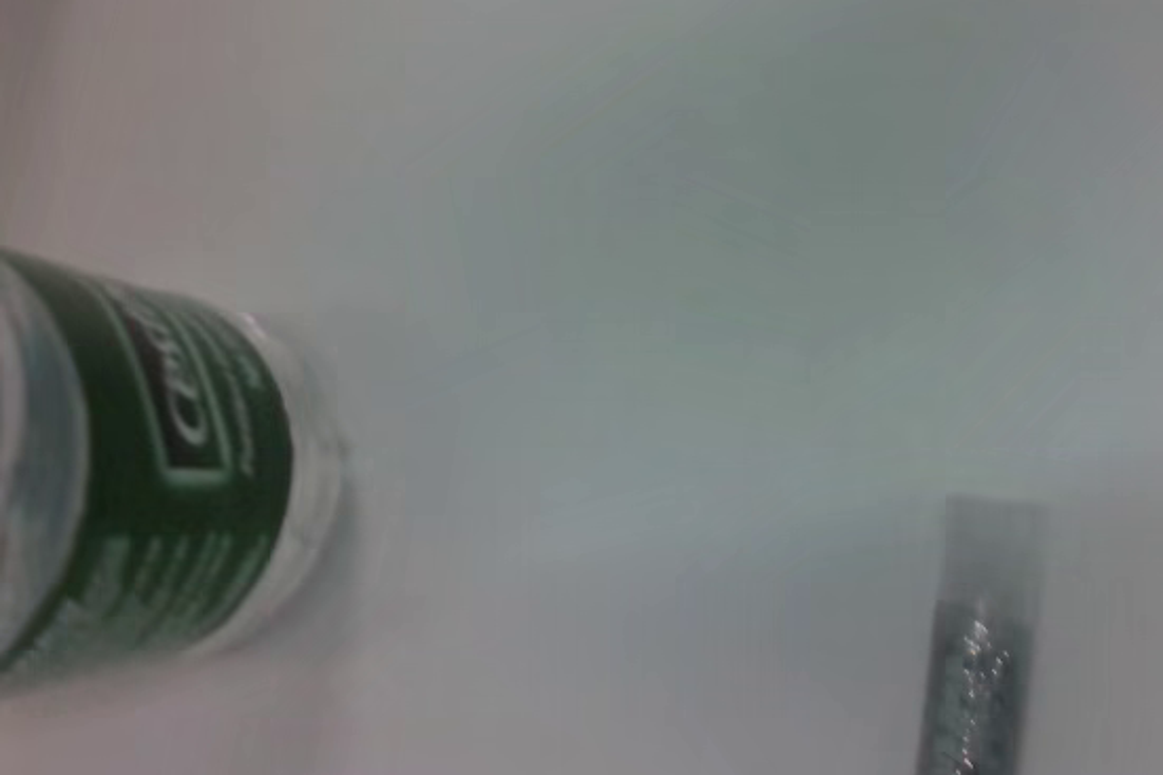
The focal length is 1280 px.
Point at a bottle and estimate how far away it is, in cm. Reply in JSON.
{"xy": [148, 482], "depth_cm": 16.0}
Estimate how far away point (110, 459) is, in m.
0.154
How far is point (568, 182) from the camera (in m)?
0.229
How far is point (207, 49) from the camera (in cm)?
24.6
